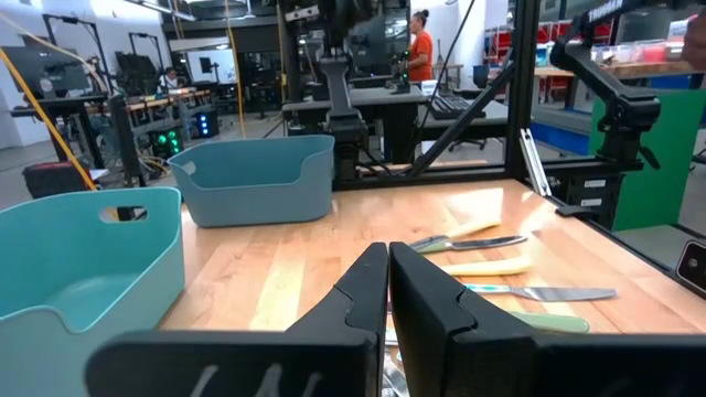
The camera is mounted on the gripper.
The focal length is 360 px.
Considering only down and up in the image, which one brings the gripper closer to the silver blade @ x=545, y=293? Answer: Down
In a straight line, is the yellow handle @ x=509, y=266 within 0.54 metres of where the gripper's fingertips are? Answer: Yes
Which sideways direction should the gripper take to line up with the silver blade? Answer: Right
